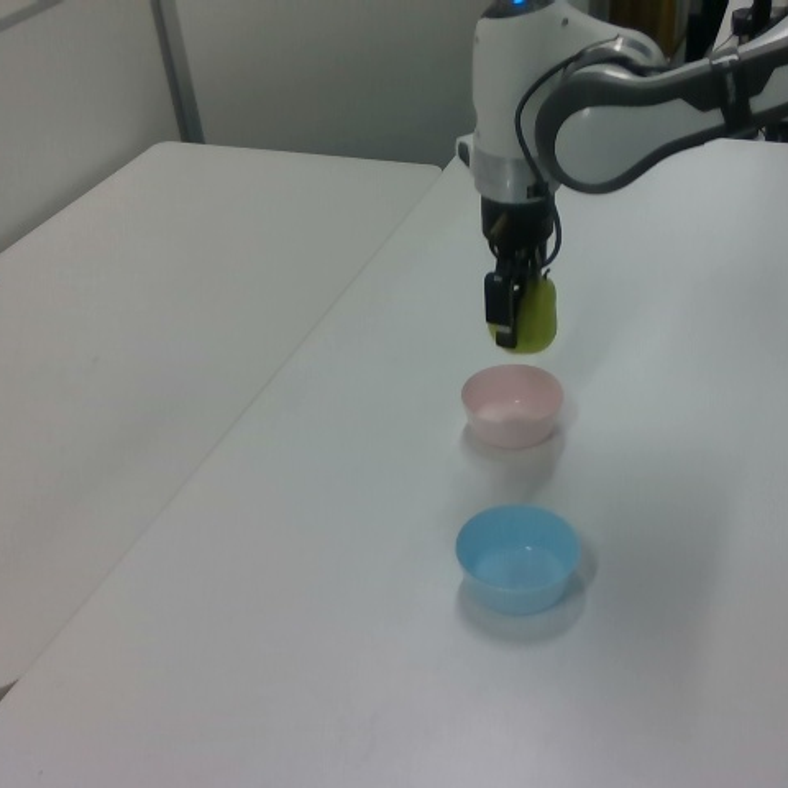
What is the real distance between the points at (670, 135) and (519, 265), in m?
0.25
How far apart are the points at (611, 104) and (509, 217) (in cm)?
20.4
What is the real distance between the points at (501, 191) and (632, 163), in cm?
16.8
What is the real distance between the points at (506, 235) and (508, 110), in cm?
13.3
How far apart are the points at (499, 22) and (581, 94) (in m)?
0.12
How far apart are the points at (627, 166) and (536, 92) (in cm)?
12.8
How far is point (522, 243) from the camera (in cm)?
99.8
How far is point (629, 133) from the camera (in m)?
0.81
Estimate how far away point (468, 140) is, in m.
1.00
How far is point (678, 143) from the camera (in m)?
0.81
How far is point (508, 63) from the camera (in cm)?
88.1
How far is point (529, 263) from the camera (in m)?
1.03
